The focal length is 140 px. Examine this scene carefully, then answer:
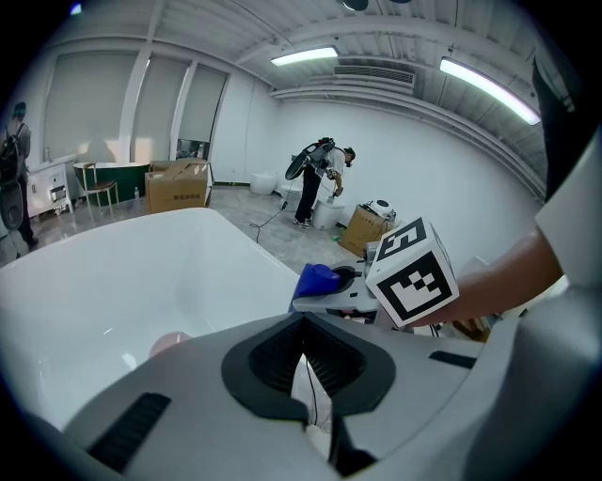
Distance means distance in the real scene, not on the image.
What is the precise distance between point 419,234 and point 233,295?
0.65 meters

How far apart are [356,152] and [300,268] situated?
2499 mm

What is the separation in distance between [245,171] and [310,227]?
2.51 metres

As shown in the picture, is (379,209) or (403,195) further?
(403,195)

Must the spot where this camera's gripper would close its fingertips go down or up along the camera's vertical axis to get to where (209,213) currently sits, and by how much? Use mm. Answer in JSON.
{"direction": "up", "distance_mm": 189}

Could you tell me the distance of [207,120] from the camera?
7.141 ft

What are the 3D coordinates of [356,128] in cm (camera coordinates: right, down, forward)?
(109.4, -223.2, 227.9)

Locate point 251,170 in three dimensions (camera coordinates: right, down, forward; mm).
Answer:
(-1361, -1925, 3541)

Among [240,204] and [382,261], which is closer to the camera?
[382,261]

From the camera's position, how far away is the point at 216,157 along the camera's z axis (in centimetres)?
273.5

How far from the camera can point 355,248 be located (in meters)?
2.15

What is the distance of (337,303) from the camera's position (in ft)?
0.52

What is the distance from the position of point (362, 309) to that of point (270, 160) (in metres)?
4.25

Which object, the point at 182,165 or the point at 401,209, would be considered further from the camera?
the point at 401,209

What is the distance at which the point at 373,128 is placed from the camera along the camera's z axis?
2117mm

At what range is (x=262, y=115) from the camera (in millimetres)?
2863

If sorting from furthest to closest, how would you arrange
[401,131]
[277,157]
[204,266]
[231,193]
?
[277,157] → [231,193] → [401,131] → [204,266]

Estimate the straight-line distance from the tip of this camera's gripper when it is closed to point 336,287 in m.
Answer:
0.09

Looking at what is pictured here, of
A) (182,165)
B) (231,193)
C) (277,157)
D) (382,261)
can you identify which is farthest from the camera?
(277,157)

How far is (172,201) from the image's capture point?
1.41 m

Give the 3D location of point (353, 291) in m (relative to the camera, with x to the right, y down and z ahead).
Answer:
(0.062, 0.061, 0.160)

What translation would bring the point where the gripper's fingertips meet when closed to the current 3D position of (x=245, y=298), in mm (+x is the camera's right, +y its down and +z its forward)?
(-238, 181, 425)

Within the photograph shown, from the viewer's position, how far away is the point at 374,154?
7.449 ft

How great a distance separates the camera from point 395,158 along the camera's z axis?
2.10 metres

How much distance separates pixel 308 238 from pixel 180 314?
176.7 cm

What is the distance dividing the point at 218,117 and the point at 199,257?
3.45 m

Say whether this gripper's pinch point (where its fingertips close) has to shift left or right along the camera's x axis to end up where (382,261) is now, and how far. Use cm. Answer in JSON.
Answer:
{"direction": "right", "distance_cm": 6.8}
